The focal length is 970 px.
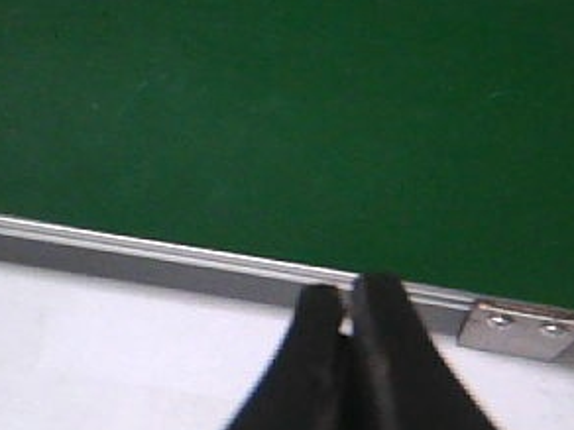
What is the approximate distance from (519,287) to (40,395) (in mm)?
173

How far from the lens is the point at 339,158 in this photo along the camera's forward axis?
0.982 feet

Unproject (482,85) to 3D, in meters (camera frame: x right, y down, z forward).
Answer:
(0.062, -0.041, 0.303)

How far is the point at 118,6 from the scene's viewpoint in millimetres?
318

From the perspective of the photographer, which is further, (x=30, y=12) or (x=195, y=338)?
(x=195, y=338)

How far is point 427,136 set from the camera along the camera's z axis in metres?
0.299

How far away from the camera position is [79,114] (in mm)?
308

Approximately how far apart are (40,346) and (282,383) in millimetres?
284

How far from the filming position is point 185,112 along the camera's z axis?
1.005ft

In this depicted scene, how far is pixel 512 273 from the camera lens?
0.286m

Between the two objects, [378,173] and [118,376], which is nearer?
[378,173]

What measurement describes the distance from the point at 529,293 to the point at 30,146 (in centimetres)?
15.8

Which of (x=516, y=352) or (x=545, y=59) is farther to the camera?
(x=516, y=352)

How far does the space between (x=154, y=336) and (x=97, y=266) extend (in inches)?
1.54

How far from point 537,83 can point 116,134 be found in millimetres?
134

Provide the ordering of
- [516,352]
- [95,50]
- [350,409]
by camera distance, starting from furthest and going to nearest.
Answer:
[516,352]
[95,50]
[350,409]

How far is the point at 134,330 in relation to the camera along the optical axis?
14.14 inches

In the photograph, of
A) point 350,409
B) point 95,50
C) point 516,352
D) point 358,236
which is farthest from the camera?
point 516,352

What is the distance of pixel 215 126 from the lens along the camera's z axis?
0.999 ft

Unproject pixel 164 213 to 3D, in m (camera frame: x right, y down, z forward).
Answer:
(-0.037, -0.001, 0.298)

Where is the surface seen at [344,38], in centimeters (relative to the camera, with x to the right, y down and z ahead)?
(1.9, -5.7, 31.0)

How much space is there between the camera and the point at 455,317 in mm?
302

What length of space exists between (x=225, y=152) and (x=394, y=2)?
0.075 metres
